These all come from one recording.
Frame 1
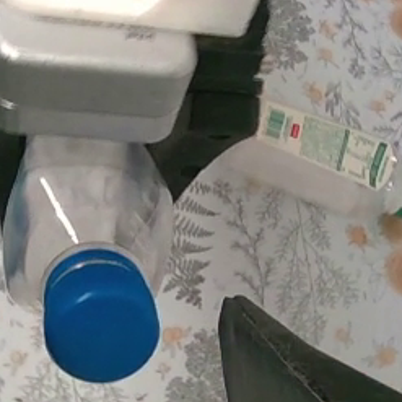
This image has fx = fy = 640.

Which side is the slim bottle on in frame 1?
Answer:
Right
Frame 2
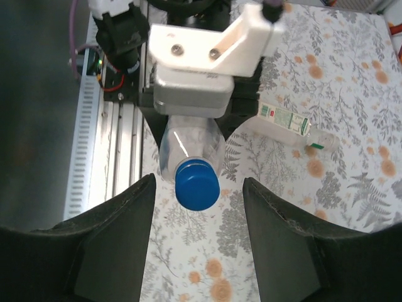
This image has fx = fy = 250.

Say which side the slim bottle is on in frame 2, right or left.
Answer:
Right
